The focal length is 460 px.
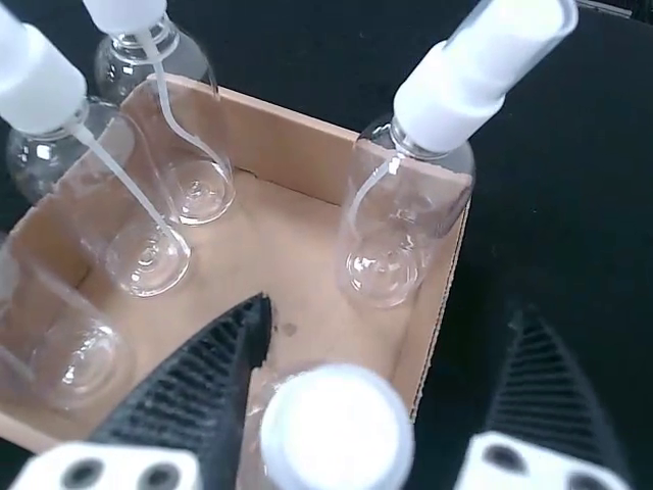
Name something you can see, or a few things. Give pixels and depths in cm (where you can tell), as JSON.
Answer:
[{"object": "corner bottle", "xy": [408, 204]}, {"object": "capped bottle", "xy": [337, 424]}, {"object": "box wall", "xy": [435, 317], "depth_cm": 17.3}]

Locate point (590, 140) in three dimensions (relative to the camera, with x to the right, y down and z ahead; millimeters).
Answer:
(145, -54, 250)

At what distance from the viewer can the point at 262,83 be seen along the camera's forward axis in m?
0.265

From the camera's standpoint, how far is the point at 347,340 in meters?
0.203

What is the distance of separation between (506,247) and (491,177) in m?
0.040

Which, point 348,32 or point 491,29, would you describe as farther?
point 348,32

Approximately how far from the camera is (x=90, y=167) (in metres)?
0.141

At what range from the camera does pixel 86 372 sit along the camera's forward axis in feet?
0.645

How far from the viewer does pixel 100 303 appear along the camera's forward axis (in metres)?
0.211

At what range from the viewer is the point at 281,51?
0.904 ft

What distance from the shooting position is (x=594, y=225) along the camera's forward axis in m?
0.229

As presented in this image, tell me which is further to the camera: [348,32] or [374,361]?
[348,32]

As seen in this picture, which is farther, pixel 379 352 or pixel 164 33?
pixel 379 352

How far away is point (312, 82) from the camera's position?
0.266 meters

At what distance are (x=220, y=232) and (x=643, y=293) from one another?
0.199m

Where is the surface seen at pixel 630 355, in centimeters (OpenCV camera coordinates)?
(13.5, 5.0, 20.2)

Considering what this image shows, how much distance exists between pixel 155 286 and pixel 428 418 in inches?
5.21

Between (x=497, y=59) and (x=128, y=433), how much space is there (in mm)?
104
